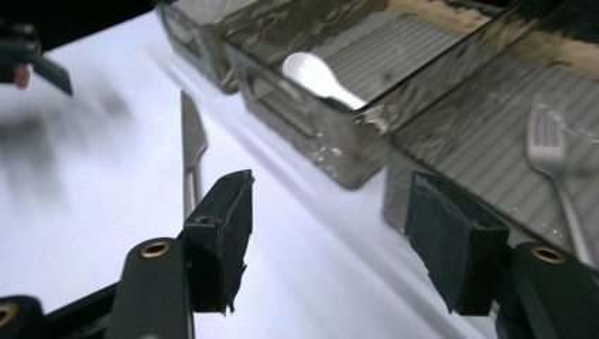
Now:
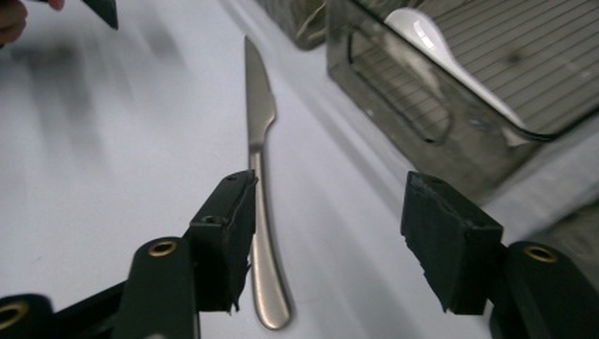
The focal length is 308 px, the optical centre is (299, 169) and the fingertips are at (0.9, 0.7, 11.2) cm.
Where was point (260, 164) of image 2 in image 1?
[193, 181]
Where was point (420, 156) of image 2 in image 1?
[311, 153]
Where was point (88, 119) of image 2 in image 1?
[50, 171]
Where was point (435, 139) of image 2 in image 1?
[312, 136]
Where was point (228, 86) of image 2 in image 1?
[168, 129]
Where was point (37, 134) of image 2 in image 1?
[6, 188]
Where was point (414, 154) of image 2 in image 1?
[309, 153]
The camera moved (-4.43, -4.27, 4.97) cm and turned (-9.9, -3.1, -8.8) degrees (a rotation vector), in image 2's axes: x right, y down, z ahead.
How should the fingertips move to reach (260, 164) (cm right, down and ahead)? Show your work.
In image 1: (193, 181)
Lens distortion: small
Without the rotation = (193, 181) rotated by (9.9, 3.1, 8.8) degrees = (214, 113)
Shift in y = 113 - 164 = -51 px
Pixels from centre = 113 - 169 = -56 px
Depth = (focal length × move down - pixels from centre × move ahead) / shift = (308 × (-4.27) - (-56) × 4.97) / (-51) = (-1315.16 - (-278.32)) / (-51) = -1036.84 / (-51) = 20.3 cm
Right of the camera = (x - centre x) × depth / focal length = (260 - 299) × 20.3 / 308 = -2.6 cm
Down from the camera = (y - centre y) × depth / focal length = (164 - 169) × 20.3 / 308 = -0.3 cm
From the fingertips = (right, down, depth) - fingertips = (-2.6, -0.3, 20.3) - (0.9, 0.7, 11.2) = (-3.5, -1.0, 9.1) cm
Between the fingers? no
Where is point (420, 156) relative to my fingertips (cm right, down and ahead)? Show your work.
In image 1: (311, 153)
Lens distortion: small
Without the rotation = (311, 153) rotated by (9.9, 3.1, 8.8) degrees = (335, 102)
Shift in x = 335 - 420 = -85 px
Pixels from centre = 335 - 299 = 36 px
Depth = (focal length × move right - pixels from centre × move ahead) / shift = (308 × (-4.43) - 36 × 4.97) / (-85) = (-1364.44 - 178.92) / (-85) = -1543.36 / (-85) = 18.2 cm
Right of the camera = (x - centre x) × depth / focal length = (420 - 299) × 18.2 / 308 = 7.1 cm
Down from the camera = (y - centre y) × depth / focal length = (156 - 169) × 18.2 / 308 = -0.8 cm
From the fingertips = (right, down, depth) - fingertips = (7.1, -0.8, 18.2) - (0.9, 0.7, 11.2) = (6.2, -1.5, 7.0) cm
Between the fingers? no
